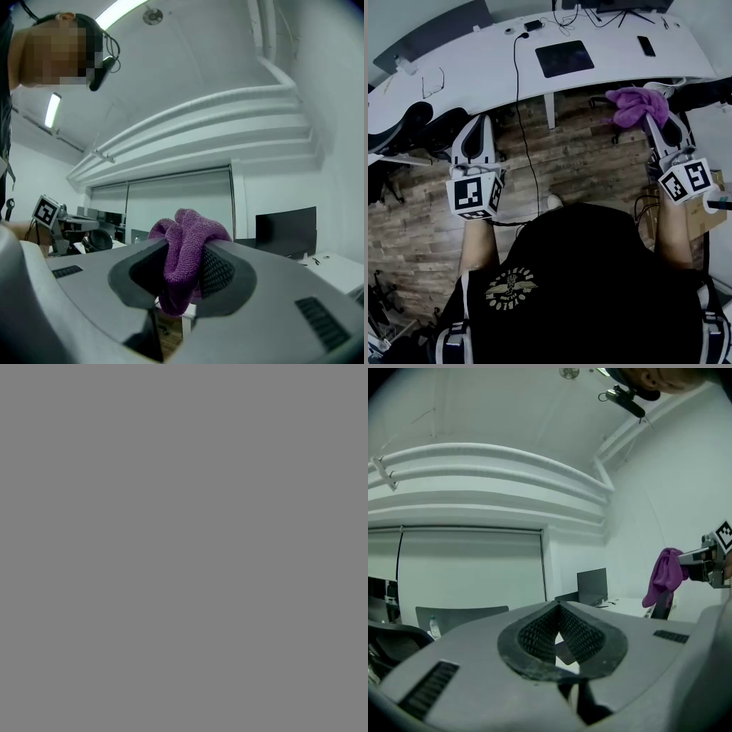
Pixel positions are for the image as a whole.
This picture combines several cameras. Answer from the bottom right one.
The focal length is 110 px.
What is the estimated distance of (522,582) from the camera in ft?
3.728

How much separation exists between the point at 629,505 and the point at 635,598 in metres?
1.347

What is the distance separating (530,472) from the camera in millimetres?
1222

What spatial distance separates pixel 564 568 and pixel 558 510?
72.5cm

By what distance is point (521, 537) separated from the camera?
1251 mm

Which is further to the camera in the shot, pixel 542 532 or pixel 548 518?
pixel 542 532

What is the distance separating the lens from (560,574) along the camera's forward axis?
1.116 m

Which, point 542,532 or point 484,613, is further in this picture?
point 542,532

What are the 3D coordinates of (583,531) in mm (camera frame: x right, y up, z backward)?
(472, 256, -1443)

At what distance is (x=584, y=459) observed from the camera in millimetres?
1632

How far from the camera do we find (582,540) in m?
1.399

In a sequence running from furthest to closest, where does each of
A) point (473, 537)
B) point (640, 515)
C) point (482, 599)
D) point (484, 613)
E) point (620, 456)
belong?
point (620, 456) → point (640, 515) → point (473, 537) → point (482, 599) → point (484, 613)

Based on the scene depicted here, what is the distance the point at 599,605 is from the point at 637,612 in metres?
0.463

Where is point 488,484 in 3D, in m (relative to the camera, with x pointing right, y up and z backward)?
(-0.613, 0.634, -0.890)

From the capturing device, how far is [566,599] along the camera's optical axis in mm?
1004

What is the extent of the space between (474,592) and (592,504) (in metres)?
1.888

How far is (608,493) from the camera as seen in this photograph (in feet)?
3.309
